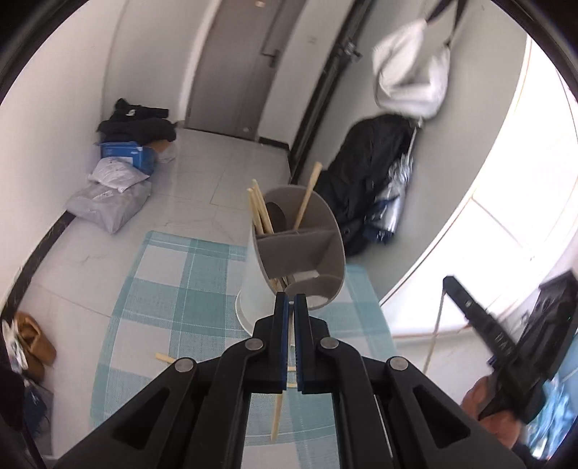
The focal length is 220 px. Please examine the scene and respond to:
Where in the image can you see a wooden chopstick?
[278, 415]

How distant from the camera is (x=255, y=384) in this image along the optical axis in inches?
2.45

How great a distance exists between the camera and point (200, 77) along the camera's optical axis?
1739 mm

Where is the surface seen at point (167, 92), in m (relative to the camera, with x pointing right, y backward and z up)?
(-1.123, -1.474, 1.432)

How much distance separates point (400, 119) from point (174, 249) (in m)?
0.599

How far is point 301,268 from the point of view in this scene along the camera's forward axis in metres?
0.278

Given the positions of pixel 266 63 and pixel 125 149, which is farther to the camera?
pixel 266 63

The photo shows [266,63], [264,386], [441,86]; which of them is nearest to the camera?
[264,386]

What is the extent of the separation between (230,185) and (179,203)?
414mm

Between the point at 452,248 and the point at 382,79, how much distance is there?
417 mm

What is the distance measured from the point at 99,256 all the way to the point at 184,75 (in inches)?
80.31

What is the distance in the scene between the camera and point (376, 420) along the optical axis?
4.0 centimetres

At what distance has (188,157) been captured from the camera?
1.552 metres

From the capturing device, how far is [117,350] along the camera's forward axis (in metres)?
0.193

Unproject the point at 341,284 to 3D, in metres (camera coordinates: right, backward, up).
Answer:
(0.062, -0.251, -0.044)

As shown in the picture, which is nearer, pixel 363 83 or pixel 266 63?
pixel 363 83

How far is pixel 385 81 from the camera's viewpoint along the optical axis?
0.359 metres

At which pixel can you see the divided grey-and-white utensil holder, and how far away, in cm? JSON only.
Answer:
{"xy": [303, 253], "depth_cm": 26.4}

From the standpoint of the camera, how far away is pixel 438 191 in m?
0.397
